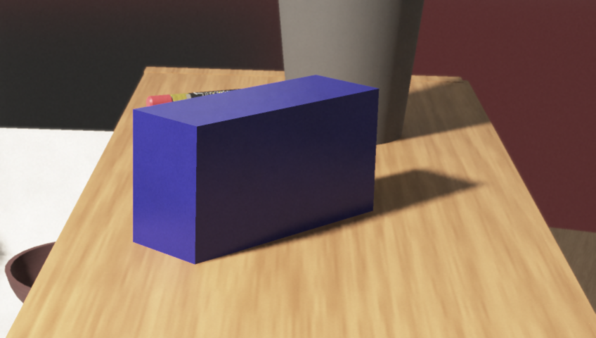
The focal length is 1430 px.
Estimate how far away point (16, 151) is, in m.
0.850
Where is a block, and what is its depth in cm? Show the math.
Position in the image: (251, 165)
Edge pixels: (241, 88), (269, 241)
Apparent size = √((269 - 241)² + (241 - 88)²) = 156 px
True size ≈ 6.3 cm
Depth = focal length · true size / apparent size = 1430 · 6.3 / 156 = 57.8 cm
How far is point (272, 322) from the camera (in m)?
0.472
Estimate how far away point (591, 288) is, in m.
4.461
